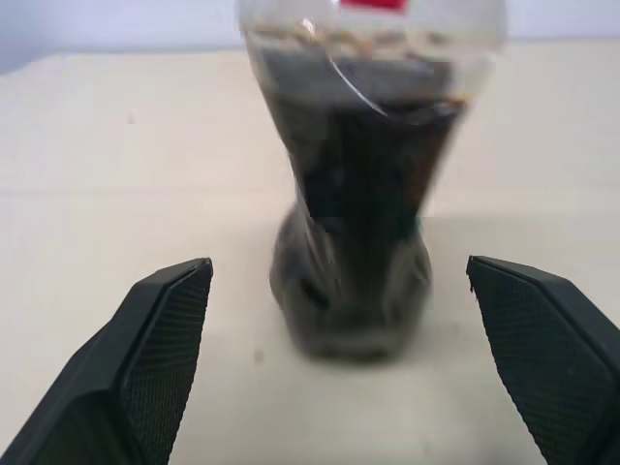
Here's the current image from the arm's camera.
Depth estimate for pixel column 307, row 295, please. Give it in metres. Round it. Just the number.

0.11

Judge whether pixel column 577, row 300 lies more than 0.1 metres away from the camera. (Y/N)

N

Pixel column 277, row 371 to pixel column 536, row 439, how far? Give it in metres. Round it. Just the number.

0.07

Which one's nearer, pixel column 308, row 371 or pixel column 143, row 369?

pixel column 143, row 369

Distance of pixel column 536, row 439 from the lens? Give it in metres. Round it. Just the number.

0.07

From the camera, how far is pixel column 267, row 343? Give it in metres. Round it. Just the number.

0.13

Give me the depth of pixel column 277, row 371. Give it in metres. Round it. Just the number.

0.12

